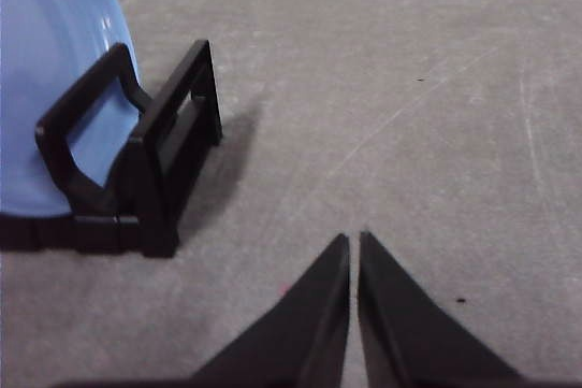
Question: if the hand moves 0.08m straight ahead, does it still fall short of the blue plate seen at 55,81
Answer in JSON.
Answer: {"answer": true}

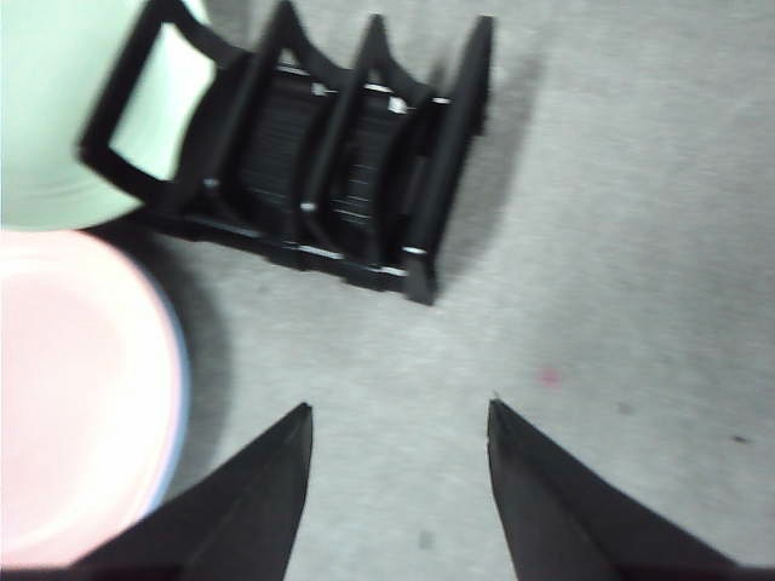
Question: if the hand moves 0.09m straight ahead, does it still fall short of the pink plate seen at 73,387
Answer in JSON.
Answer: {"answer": true}

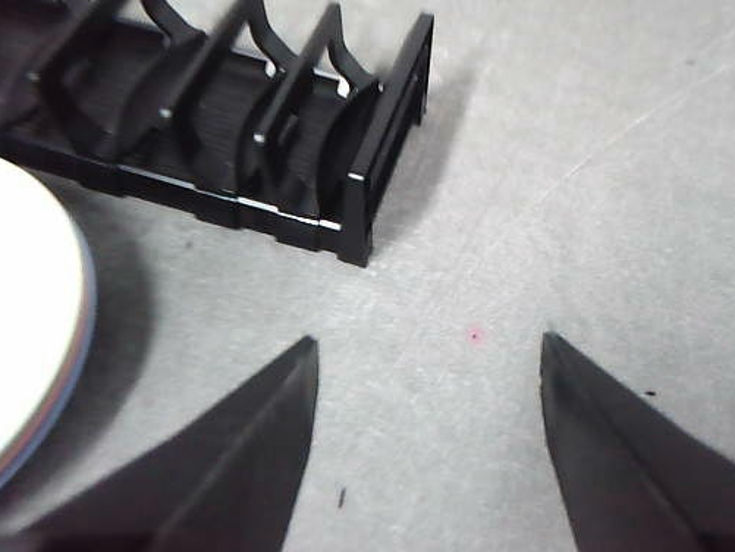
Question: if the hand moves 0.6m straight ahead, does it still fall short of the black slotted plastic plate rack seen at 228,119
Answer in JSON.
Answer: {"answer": false}

